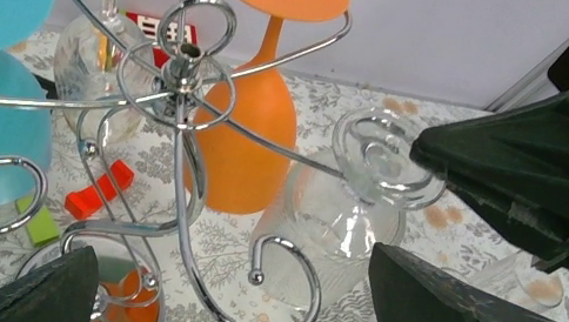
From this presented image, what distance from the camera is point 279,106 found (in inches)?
14.07

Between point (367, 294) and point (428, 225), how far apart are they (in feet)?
0.560

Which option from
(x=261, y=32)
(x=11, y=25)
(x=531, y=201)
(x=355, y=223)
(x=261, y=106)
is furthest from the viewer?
(x=261, y=32)

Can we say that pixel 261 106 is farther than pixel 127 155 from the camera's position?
No

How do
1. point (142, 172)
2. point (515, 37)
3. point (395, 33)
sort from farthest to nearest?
1. point (515, 37)
2. point (395, 33)
3. point (142, 172)

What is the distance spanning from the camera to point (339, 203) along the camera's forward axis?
0.829ft

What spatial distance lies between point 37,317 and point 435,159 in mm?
185

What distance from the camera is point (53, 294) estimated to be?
0.108 metres

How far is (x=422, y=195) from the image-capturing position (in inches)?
9.74

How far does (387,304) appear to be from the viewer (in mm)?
132

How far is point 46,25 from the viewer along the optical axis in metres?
0.635

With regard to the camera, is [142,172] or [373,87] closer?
[142,172]

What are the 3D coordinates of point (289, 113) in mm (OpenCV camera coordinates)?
(3, -34, 367)

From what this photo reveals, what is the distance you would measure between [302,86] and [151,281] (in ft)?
1.351

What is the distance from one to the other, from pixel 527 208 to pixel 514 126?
0.038 meters

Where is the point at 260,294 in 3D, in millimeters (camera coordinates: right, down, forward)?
(-27, 148, 554)

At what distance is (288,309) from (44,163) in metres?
0.329

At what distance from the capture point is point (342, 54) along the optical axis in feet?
2.650

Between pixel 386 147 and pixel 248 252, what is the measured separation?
1.202 feet

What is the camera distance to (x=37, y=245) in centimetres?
46.9

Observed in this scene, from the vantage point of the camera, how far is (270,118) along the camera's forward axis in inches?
13.97

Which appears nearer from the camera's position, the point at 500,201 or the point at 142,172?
the point at 500,201

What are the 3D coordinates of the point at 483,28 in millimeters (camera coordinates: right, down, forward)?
(305, -203, 821)
